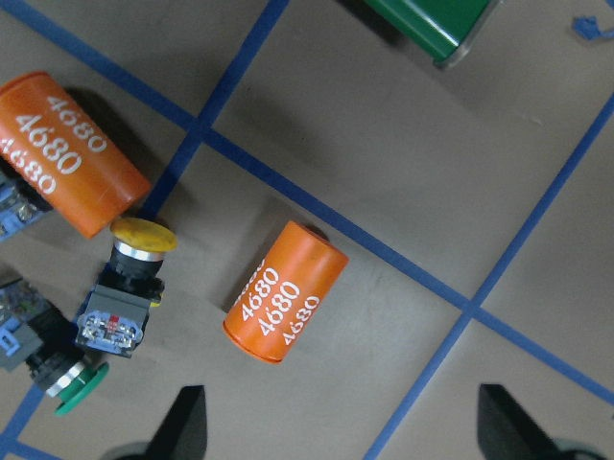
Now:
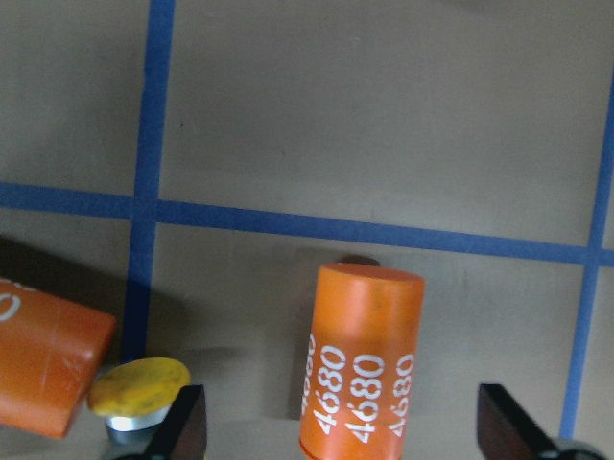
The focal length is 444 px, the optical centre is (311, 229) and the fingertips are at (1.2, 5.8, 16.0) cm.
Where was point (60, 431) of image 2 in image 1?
[91, 233]
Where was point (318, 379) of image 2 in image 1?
[255, 285]
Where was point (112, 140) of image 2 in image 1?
[201, 77]
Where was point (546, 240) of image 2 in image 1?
[445, 282]
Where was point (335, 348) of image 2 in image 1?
[274, 271]
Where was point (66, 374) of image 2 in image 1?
[114, 202]
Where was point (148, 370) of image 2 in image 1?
[154, 228]
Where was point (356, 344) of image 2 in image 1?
[289, 274]
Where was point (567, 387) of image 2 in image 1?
[412, 386]
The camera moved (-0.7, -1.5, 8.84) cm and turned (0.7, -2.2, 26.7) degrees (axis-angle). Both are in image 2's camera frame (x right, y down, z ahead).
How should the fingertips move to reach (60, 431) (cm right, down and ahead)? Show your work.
Same point in image 1: (91, 233)
Lens distortion: small
Without the rotation = (91, 233) rotated by (-0.7, 2.2, -26.7) degrees = (137, 331)
Parallax in y = 331 − 431 = -100 px
Pixels from centre = 331 − 229 = 102 px
Depth = (focal length × move down − pixels from centre × move ahead) ÷ parallax = (444 × (-1.5) − 102 × 8.84) ÷ (-100) = (-666 − 901.68) ÷ (-100) = -1567.68 ÷ (-100) = 15.7 cm
Right of the camera = (x − centre x) × depth ÷ focal length = (60 − 311) × 15.7 ÷ 444 = -8.9 cm
Down from the camera = (y − centre y) × depth ÷ focal length = (431 − 229) × 15.7 ÷ 444 = 7.1 cm
From the fingertips = (right, down, depth) − fingertips = (-8.9, 7.1, 15.7) − (1.2, 5.8, 16.0) = (-10.1, 1.3, -0.3) cm
If I closed now, would that point be between the fingertips? no
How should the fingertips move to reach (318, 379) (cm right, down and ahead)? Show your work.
Same point in image 1: (255, 285)
Lens distortion: small
Without the rotation = (255, 285) rotated by (-0.7, 2.2, -26.7) degrees = (304, 305)
Parallax in y = 305 − 379 = -74 px
Pixels from centre = 305 − 229 = 76 px
Depth = (focal length × move down − pixels from centre × move ahead) ÷ parallax = (444 × (-1.5) − 76 × 8.84) ÷ (-74) = (-666 − 671.84) ÷ (-74) = -1337.84 ÷ (-74) = 18.1 cm
Right of the camera = (x − centre x) × depth ÷ focal length = (318 − 311) × 18.1 ÷ 444 = 0.3 cm
Down from the camera = (y − centre y) × depth ÷ focal length = (379 − 229) × 18.1 ÷ 444 = 6.1 cm
From the fingertips = (right, down, depth) − fingertips = (0.3, 6.1, 18.1) − (1.2, 5.8, 16.0) = (-0.9, 0.3, 2.1) cm
If I closed now, would that point be between the fingertips? no
